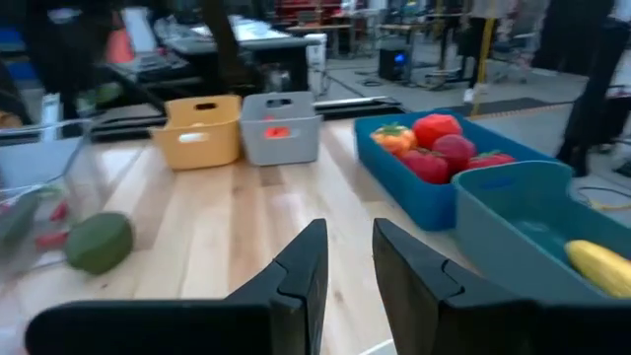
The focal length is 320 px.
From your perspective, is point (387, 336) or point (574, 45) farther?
point (574, 45)

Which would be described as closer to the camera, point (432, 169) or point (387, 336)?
point (387, 336)

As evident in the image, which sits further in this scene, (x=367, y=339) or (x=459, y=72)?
(x=459, y=72)

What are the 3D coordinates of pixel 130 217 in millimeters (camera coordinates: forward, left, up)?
(422, 253, -48)

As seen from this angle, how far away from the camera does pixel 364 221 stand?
0.40 meters

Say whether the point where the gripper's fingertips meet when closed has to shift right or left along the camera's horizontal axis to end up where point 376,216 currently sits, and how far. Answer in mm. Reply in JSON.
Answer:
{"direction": "right", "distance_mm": 60}

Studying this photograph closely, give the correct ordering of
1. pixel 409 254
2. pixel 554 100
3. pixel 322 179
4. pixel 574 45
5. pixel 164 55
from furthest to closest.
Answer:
pixel 574 45 > pixel 554 100 > pixel 164 55 > pixel 322 179 > pixel 409 254

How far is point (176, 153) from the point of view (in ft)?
1.72

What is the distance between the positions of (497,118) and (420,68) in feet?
7.93

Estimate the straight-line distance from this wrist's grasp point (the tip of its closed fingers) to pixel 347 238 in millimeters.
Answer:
267

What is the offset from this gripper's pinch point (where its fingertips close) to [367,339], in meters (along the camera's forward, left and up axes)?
(0.148, -0.027, -0.109)

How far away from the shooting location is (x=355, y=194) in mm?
461

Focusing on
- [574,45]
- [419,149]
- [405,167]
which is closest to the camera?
[405,167]

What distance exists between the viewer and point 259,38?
3.854 ft

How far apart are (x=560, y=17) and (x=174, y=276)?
6.88m

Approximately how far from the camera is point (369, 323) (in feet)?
0.89

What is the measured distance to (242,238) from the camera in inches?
14.84

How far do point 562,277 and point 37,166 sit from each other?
0.65 m

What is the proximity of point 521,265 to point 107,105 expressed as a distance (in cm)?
107.0

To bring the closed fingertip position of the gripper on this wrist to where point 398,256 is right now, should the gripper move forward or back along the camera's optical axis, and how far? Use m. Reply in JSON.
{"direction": "back", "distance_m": 0.030}

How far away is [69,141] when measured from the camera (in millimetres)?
475

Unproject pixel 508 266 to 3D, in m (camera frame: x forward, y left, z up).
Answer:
(0.269, -0.158, -0.072)

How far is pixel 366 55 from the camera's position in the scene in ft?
19.58

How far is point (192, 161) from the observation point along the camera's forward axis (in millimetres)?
537

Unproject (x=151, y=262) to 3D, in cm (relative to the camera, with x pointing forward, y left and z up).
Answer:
(34.3, 18.3, -8.8)

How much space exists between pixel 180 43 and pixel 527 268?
1211mm

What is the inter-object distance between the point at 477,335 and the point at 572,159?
3.08 metres
